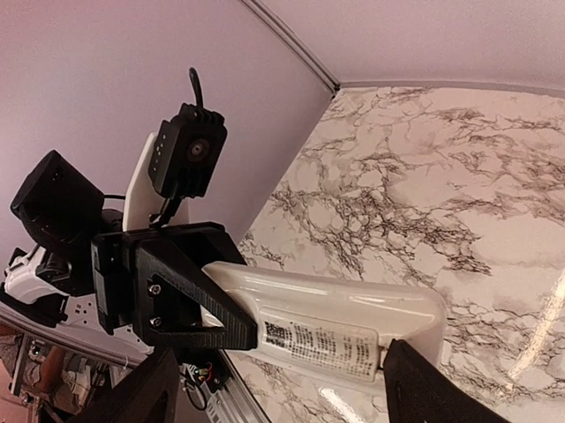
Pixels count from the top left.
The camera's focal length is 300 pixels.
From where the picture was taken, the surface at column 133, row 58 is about 58.7 cm away.
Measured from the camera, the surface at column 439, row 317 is 9.2 cm away.
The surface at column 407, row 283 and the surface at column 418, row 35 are 46.2 cm apart.
